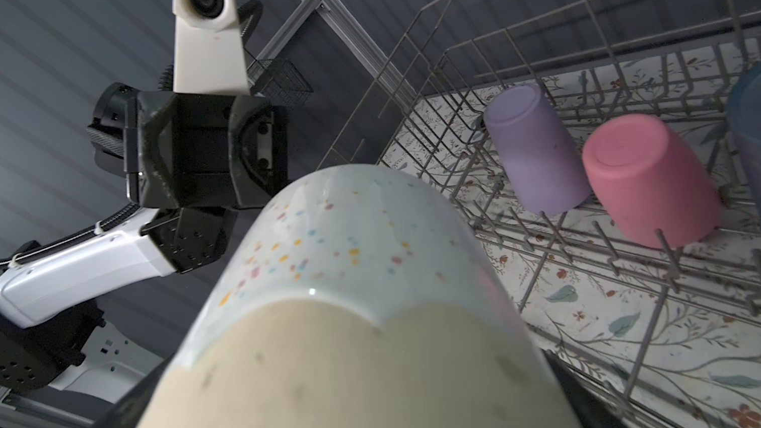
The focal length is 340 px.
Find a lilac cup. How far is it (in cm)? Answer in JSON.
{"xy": [541, 161], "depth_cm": 35.4}
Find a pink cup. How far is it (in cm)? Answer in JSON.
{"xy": [655, 190], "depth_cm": 25.9}
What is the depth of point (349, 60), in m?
0.931
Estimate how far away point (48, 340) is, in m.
0.369
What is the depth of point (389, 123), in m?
1.005
